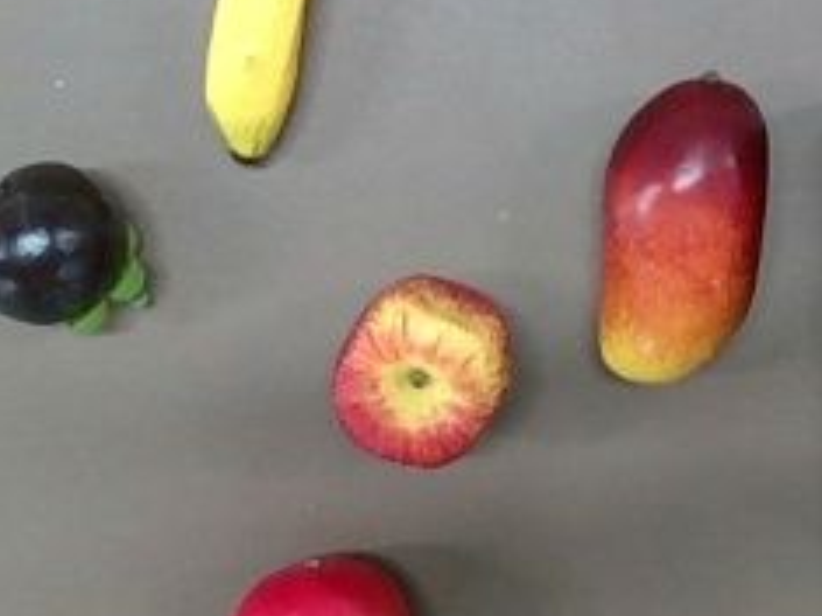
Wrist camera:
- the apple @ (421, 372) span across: 6 cm
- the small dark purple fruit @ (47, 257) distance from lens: 51 cm
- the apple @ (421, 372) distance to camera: 51 cm
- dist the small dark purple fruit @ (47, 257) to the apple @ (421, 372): 15 cm
